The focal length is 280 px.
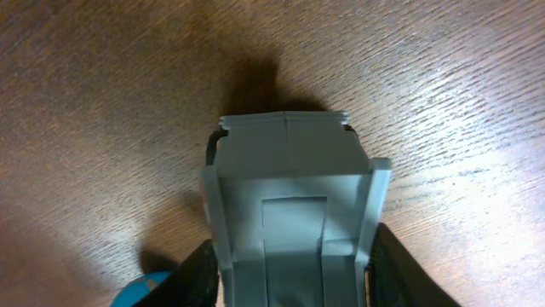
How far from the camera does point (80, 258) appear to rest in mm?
178

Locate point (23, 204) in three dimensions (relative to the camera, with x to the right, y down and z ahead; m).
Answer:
(-0.136, 0.028, 0.151)

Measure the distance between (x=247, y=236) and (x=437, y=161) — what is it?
0.117 m

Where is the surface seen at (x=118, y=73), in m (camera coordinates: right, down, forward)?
(-0.063, -0.033, 0.115)

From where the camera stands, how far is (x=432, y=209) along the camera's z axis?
0.545ft

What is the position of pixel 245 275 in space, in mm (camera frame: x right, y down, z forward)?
(-8, 39, 87)

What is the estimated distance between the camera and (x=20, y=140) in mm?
130

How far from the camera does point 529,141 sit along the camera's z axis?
0.468 feet

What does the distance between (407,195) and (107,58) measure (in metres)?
0.166

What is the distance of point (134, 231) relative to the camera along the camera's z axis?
6.53 inches

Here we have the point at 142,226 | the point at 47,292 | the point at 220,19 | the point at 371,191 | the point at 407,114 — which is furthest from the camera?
the point at 47,292

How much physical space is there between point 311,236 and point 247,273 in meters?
0.024

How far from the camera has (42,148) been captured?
0.133 metres

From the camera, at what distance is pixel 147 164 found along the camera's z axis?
140 millimetres

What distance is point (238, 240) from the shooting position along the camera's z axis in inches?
3.30

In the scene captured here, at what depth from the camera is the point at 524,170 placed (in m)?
0.153

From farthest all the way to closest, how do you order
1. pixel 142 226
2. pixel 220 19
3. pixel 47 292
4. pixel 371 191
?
pixel 47 292 → pixel 142 226 → pixel 220 19 → pixel 371 191

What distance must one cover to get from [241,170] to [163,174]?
0.082 meters

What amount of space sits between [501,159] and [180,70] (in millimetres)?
170

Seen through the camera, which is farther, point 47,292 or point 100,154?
point 47,292

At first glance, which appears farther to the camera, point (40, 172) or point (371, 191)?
point (40, 172)

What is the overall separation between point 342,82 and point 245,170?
0.068 m

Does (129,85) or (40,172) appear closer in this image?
(129,85)
